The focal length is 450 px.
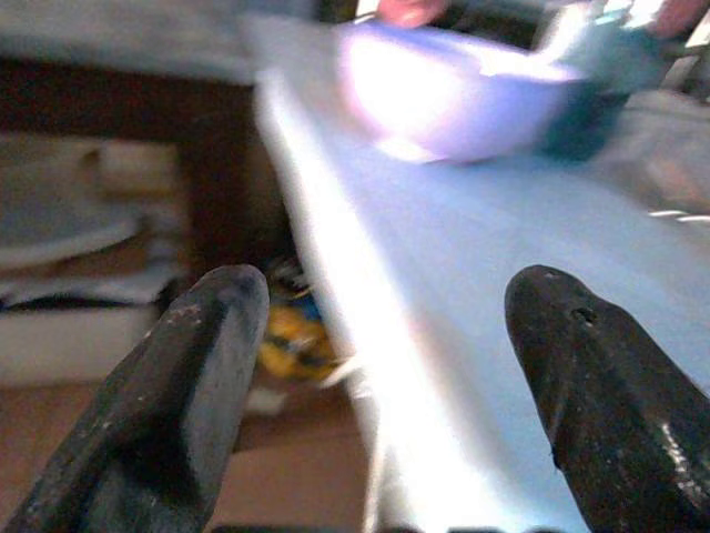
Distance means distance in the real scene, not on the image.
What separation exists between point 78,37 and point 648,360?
1.621 ft

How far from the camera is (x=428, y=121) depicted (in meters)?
0.265

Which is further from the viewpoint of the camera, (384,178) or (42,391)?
(42,391)

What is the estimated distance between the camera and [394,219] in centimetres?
22.6

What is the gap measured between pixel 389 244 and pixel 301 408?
761mm

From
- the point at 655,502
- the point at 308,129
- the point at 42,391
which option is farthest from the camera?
the point at 42,391

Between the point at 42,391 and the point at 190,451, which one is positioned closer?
the point at 190,451

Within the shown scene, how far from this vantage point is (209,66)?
1.319 feet

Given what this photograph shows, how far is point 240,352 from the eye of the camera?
82 millimetres

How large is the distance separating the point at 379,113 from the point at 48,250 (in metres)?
0.764

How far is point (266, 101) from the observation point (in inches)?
16.46

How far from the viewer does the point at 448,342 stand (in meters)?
0.160

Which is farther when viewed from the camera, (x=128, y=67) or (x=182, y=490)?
(x=128, y=67)

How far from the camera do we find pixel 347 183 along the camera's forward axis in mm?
251

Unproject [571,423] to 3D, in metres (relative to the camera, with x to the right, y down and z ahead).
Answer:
(0.035, 0.025, 0.073)

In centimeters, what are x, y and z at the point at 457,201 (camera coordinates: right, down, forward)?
(5.5, -3.7, 25.2)

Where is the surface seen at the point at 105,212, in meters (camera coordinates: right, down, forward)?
(-0.487, -0.107, 0.862)

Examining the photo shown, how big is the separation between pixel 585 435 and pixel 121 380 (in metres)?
0.070

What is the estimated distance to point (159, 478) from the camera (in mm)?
60

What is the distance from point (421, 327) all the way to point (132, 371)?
0.114m

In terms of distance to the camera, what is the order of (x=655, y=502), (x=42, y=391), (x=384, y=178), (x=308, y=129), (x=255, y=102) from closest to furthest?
(x=655, y=502)
(x=384, y=178)
(x=308, y=129)
(x=255, y=102)
(x=42, y=391)

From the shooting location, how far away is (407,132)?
0.915 feet
